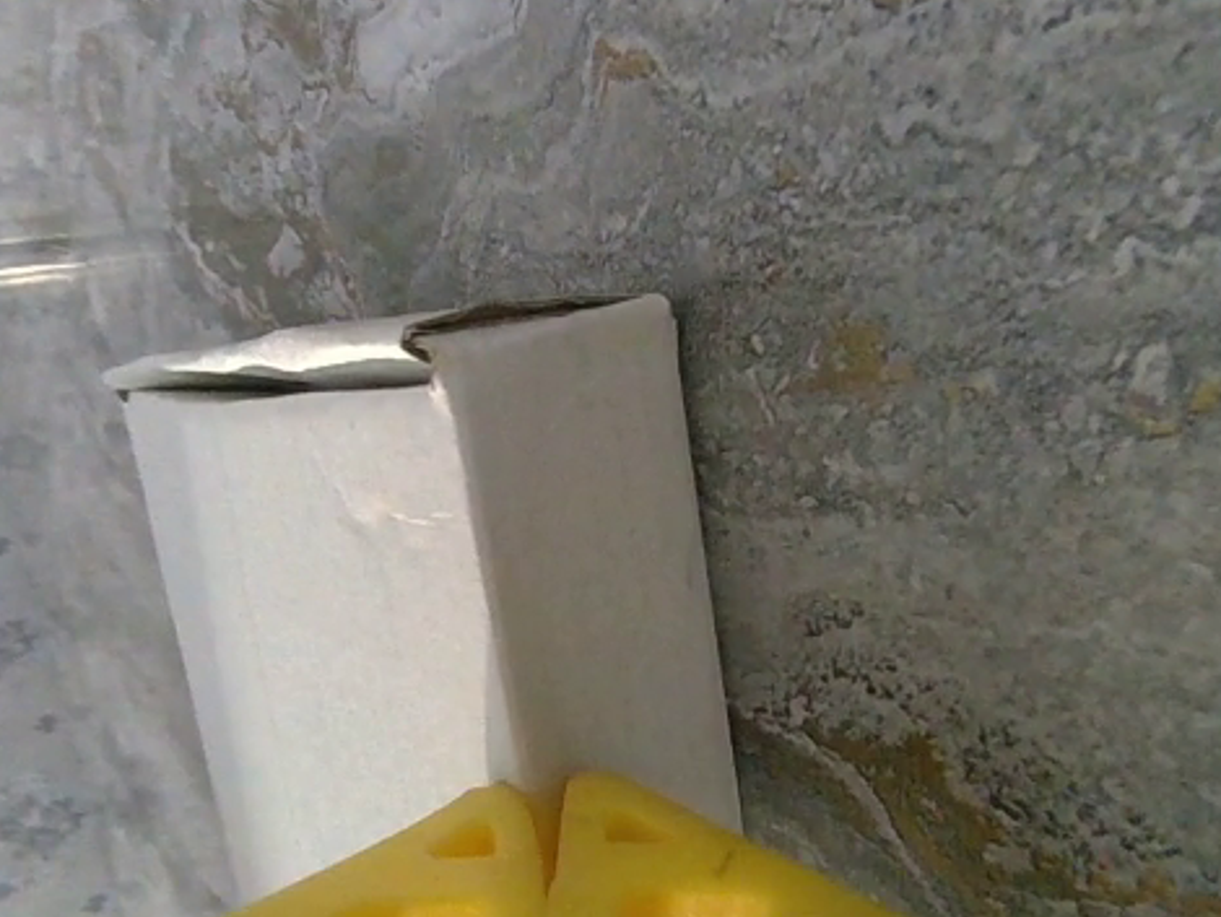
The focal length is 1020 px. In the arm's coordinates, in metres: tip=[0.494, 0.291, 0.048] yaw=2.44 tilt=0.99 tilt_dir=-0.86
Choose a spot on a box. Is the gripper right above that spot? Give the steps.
Box: at (313, 614)
Spot straight below the gripper: (696, 771)
Gap right in the image ≈ -0.039 m
Gap up in the image ≈ 0.009 m
Image right, in the arm's axes = (cos(yaw), sin(yaw)) = (cos(2.44), sin(2.44)) = (-0.764, 0.645)
Image up, in the arm's axes = (-sin(yaw), cos(yaw)) = (-0.645, -0.764)
Move = gap right × image right + gap up × image up = -0.039 × (-0.764, 0.645) + 0.009 × (-0.645, -0.764) = (0.024, -0.032) m
New position = tip + move = (0.494, 0.291) + (0.024, -0.032) = (0.518, 0.259) m
Distance to move = √(0.024² + (-0.032)²) = 0.040 m
Lined up (within 0.02 m)? 0.040 ≥ 0.02, so no
